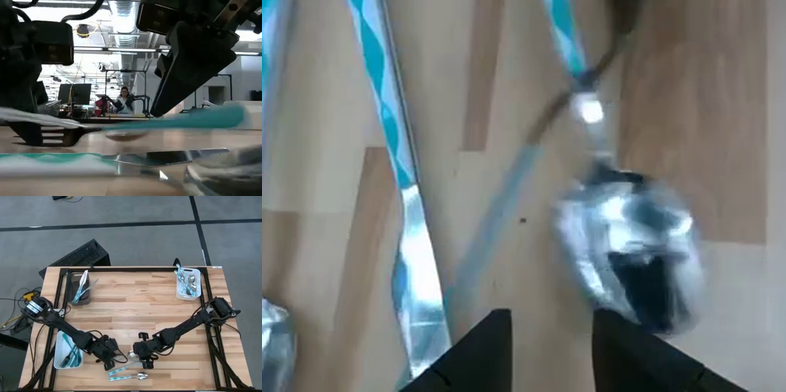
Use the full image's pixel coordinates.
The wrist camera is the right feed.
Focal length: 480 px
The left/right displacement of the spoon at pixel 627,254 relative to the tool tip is 2 cm to the right.
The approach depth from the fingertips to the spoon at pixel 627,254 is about 3 cm.
